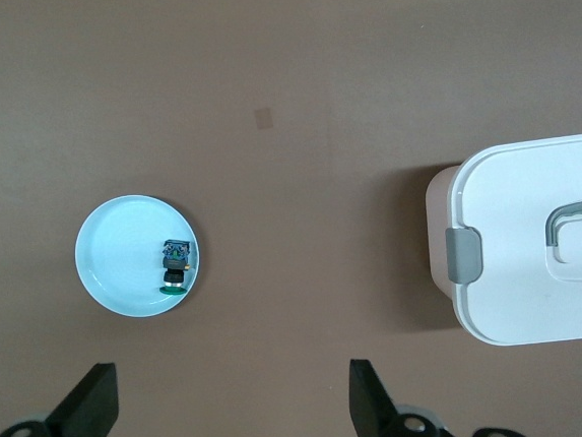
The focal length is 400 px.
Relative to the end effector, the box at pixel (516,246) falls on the right.
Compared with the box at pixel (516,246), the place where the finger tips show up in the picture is lower.
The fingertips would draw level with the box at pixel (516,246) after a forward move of 11.1 inches.
